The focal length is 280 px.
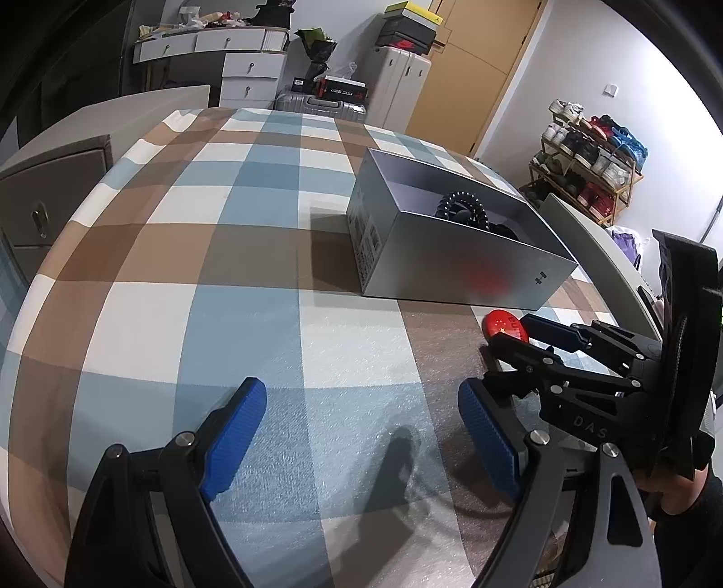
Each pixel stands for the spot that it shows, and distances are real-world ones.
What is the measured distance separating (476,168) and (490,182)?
0.237ft

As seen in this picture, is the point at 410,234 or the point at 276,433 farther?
the point at 410,234

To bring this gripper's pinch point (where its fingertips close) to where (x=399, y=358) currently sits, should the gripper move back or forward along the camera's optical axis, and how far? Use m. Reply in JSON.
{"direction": "forward", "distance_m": 0.023}

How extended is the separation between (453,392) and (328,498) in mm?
90

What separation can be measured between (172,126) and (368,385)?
450 mm

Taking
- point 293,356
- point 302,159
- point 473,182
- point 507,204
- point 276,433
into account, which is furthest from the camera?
point 302,159

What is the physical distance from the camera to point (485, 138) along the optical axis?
1.98m

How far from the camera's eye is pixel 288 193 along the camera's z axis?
230 mm

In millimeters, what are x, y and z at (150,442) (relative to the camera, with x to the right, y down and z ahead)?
(-93, 58, 85)

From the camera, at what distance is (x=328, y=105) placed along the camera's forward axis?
1105 mm

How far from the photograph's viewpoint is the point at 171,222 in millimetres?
169

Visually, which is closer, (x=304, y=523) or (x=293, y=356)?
(x=304, y=523)

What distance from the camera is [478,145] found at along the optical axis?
2.04m

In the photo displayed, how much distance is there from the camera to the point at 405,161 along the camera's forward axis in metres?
0.20

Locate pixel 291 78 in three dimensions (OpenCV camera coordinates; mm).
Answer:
(-481, -1562, 1361)

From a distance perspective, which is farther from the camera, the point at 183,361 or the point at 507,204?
the point at 507,204

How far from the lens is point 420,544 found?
90 millimetres

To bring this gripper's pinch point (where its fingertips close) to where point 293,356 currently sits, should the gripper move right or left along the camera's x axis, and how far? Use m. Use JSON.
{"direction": "left", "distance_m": 0.034}

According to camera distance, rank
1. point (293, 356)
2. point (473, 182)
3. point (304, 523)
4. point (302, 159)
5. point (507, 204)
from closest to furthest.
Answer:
point (304, 523)
point (293, 356)
point (473, 182)
point (507, 204)
point (302, 159)

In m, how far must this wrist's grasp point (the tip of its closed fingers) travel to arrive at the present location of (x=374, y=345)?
0.03

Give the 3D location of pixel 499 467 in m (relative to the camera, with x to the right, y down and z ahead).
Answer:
(0.042, 0.048, 0.068)

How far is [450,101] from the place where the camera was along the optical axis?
5.628 ft

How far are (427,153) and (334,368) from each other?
483 mm

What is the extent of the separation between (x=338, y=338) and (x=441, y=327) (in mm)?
71

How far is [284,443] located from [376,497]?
0.154 ft

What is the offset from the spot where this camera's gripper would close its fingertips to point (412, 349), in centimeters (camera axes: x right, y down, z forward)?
(3.0, -1.1, 3.0)

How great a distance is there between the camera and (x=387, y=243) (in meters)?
0.14
